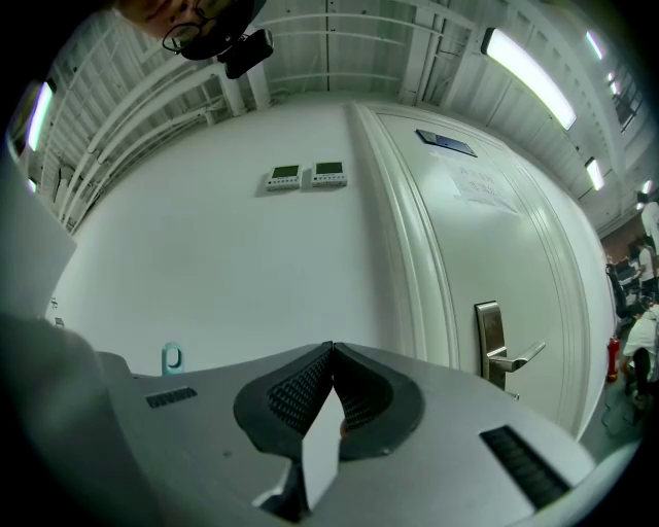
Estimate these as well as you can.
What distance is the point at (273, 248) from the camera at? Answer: About 29.4 cm.
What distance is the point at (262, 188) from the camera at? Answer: About 36.0 cm.
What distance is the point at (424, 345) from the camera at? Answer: About 19.8 cm.
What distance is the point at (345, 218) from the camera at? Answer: About 31.9 cm.
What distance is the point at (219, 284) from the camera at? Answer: About 26.5 cm.
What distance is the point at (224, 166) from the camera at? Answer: About 41.6 cm.
